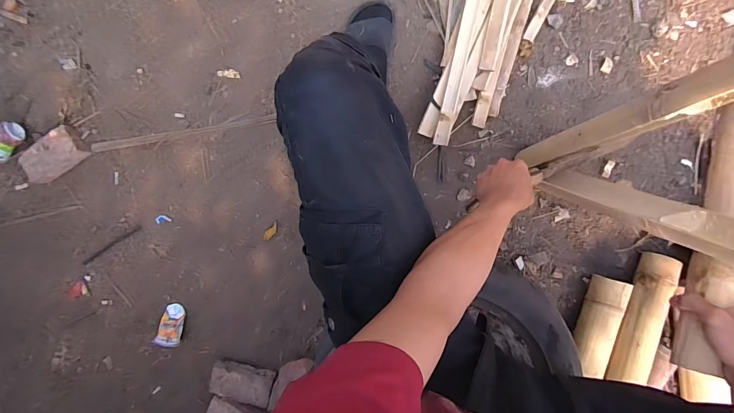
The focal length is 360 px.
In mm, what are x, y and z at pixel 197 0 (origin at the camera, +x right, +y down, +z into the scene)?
(-416, -507, 895)

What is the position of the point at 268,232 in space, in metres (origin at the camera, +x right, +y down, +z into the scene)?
(-0.251, 0.067, 0.927)

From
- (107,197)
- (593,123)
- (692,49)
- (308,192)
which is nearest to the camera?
(308,192)

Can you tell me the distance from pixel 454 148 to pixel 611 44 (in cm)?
41.0

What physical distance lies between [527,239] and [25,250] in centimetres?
132.7

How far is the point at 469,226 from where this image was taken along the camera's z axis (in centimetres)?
46.0

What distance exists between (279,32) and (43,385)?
3.913 ft

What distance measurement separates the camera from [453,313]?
15.63 inches

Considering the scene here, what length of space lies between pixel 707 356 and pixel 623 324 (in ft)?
1.311

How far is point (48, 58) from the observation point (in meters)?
0.941

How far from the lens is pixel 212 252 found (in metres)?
0.937

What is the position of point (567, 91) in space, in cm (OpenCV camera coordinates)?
(46.4, -26.6, 84.2)

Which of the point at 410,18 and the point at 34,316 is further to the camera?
the point at 34,316

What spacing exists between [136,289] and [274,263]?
400 mm

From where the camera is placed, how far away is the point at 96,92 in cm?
94.8

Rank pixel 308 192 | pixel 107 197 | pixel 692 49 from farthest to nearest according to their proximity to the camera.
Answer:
pixel 107 197, pixel 692 49, pixel 308 192

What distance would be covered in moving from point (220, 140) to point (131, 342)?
626 millimetres

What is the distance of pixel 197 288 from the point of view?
954 millimetres

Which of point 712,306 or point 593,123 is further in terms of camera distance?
point 593,123

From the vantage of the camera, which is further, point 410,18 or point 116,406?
point 116,406

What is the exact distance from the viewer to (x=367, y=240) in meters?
0.377

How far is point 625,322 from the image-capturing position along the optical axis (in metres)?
0.819

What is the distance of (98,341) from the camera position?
101.9 centimetres
